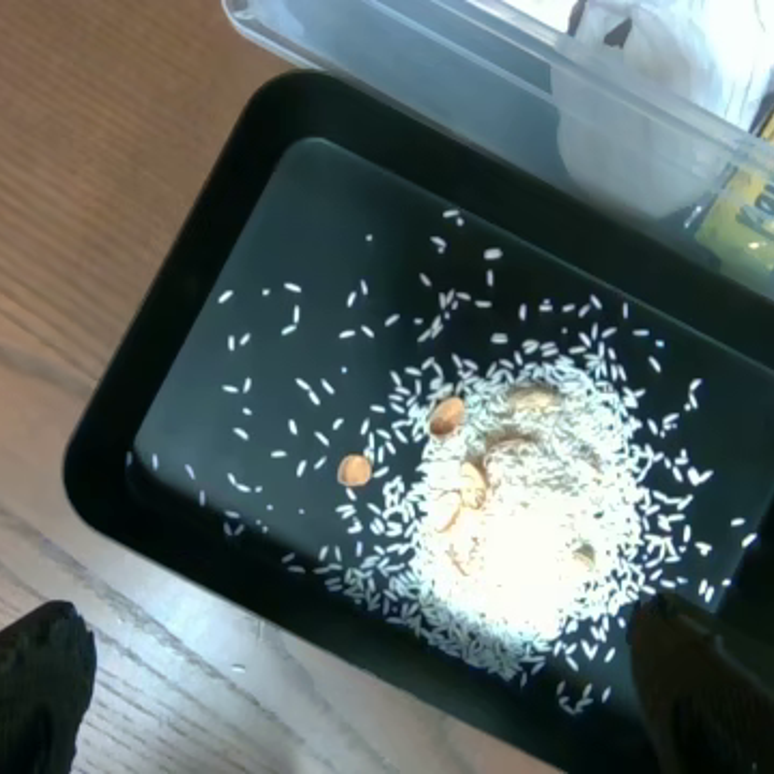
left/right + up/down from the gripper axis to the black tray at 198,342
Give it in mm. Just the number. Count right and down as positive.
[-64, 38]
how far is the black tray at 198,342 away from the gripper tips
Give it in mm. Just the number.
211
